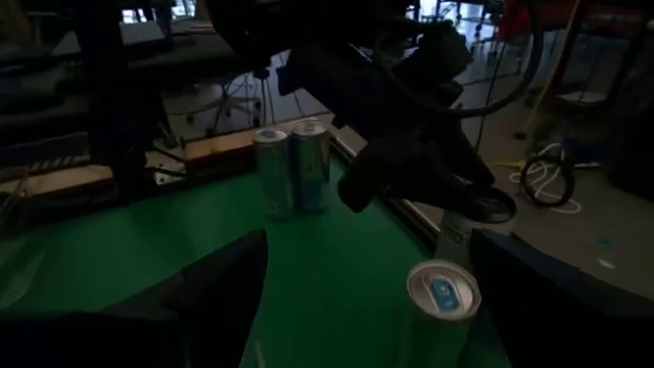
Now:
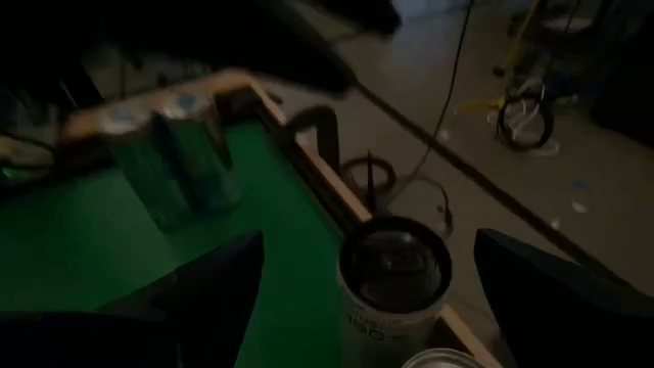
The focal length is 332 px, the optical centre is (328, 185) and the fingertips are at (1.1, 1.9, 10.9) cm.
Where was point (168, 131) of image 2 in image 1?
[296, 145]
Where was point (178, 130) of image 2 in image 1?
[302, 145]
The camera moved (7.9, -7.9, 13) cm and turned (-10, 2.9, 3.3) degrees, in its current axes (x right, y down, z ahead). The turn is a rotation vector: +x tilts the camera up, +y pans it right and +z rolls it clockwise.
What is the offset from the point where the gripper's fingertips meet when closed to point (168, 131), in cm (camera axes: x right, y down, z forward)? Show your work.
Same point in image 1: (296, 145)
Lens distortion: small
With the camera's turn undone = (296, 145) rotated by (10, -2.9, -3.3) degrees = (273, 86)
Disparity in x = 273 - 168 = 105 px
Pixels from centre = 273 - 328 = -55 px
Depth = (focal length * move right - pixels from centre * move ahead) / disparity = (332 * 7.9 - (-55) * 13) / 105 = (2622.8 - (-715)) / 105 = 3337.8 / 105 = 31.8 cm
Right of the camera ≈ -15.5 cm
Down from the camera ≈ -5.2 cm
Offset = (right, down, depth) - fingertips = (-15.5, -5.2, 31.8) - (1.1, 1.9, 10.9) = (-16.6, -7.1, 20.9) cm
Is that point where the fingertips would close? no
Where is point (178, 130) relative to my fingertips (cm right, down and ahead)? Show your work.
Same point in image 1: (302, 145)
Lens distortion: small
With the camera's turn undone = (302, 145) rotated by (10, -2.9, -3.3) degrees = (280, 86)
Disparity in x = 280 - 178 = 102 px
Pixels from centre = 280 - 328 = -48 px
Depth = (focal length * move right - pixels from centre * move ahead) / disparity = (332 * 7.9 - (-48) * 13) / 102 = (2622.8 - (-624)) / 102 = 3246.8 / 102 = 31.8 cm
Right of the camera = (x - centre x) * depth / focal length = (178 - 328) * 31.8 / 332 = -14.4 cm
Down from the camera = (y - centre y) * depth / focal length = (130 - 185) * 31.8 / 332 = -5.3 cm
Offset = (right, down, depth) - fingertips = (-14.4, -5.3, 31.8) - (1.1, 1.9, 10.9) = (-15.5, -7.2, 20.9) cm
Is that point where the fingertips would close? no
